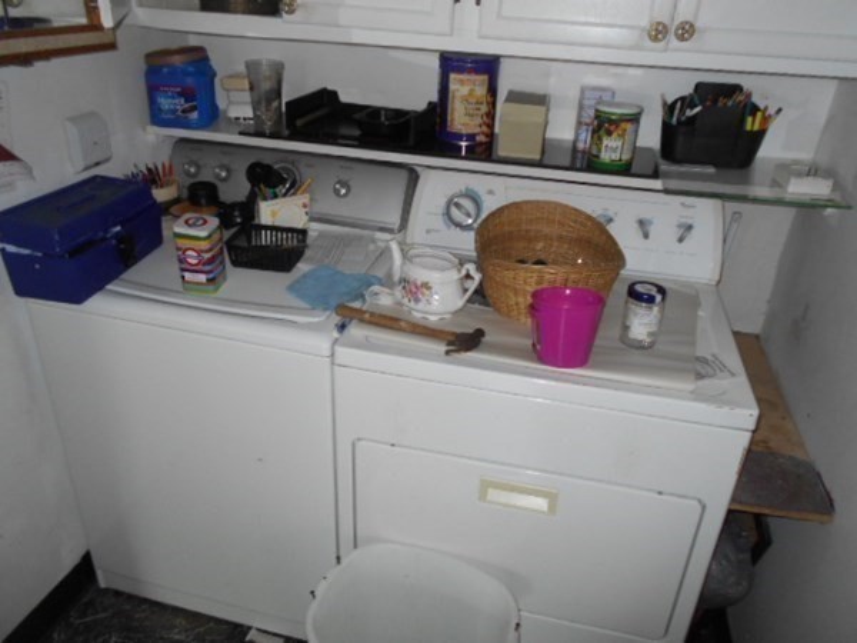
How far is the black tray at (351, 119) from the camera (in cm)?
159.8
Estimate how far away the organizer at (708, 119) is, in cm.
145.5
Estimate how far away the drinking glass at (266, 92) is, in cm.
153.4
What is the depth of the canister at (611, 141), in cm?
136.6
